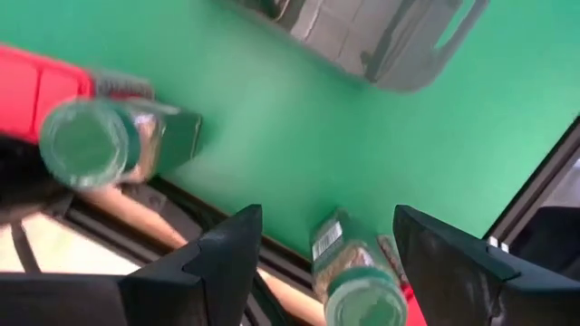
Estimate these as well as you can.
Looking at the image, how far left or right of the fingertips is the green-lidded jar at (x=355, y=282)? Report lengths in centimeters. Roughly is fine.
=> The sideways correction needed to align the end effector with the green-lidded jar at (x=355, y=282) is 2 cm to the right.
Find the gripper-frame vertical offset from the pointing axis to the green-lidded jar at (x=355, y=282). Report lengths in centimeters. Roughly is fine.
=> The up/down move of the end effector in its own frame that lines it up with the green-lidded jar at (x=355, y=282) is 5 cm down.
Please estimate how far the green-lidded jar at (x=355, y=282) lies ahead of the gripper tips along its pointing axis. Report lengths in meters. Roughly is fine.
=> Along where the gripper points, the separation between its tips and the green-lidded jar at (x=355, y=282) is 0.02 m.
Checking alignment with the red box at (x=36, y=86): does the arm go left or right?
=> Relative to the gripper, the red box at (x=36, y=86) is on the left.
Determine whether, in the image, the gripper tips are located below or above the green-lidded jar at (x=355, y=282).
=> The gripper tips appear above the green-lidded jar at (x=355, y=282) in the image.
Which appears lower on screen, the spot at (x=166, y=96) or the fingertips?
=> In the frame, the fingertips appear lower than the spot at (x=166, y=96).
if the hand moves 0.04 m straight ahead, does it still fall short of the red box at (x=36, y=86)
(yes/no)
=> Yes
